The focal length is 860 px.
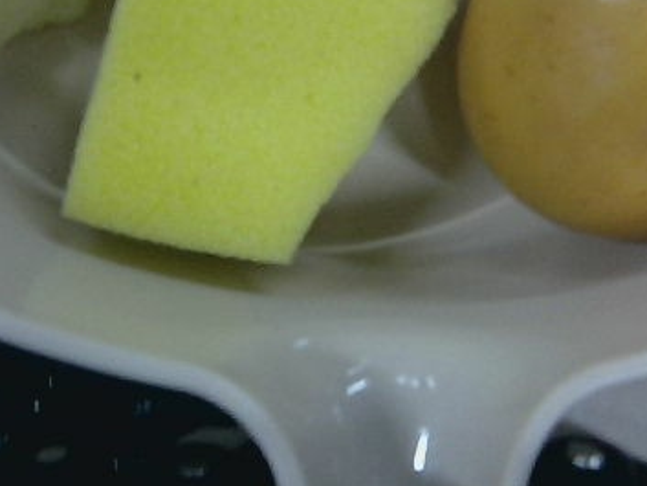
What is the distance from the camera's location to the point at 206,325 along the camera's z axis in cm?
12.6

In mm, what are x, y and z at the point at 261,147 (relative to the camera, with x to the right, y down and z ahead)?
(-10, -16, 139)

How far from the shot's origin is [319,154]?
0.141 m

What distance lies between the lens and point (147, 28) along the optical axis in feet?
0.433

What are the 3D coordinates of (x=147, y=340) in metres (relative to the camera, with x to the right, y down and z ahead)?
(-0.024, 0.013, 0.120)

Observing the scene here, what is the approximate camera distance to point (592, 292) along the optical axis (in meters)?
0.141

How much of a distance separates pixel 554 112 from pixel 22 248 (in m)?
0.088

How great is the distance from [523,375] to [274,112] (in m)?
0.056

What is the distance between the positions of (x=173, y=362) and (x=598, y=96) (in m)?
0.076

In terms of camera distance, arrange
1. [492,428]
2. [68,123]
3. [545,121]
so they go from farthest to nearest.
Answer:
1. [68,123]
2. [545,121]
3. [492,428]

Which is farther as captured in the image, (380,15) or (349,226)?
(349,226)

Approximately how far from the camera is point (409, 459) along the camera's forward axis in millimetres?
122

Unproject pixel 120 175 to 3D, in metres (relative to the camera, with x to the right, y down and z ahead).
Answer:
(-0.033, -0.011, 0.138)

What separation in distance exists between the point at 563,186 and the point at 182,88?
0.065 metres

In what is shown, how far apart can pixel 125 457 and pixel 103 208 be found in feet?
0.145

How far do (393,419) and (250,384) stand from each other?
0.022 m

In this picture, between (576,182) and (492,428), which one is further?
(576,182)

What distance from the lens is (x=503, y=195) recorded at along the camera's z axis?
166mm

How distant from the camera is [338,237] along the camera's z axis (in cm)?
16.6

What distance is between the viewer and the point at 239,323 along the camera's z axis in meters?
0.127

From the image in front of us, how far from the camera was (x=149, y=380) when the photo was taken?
0.117 metres

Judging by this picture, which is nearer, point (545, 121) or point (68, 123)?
point (545, 121)

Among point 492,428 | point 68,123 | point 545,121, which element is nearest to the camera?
point 492,428
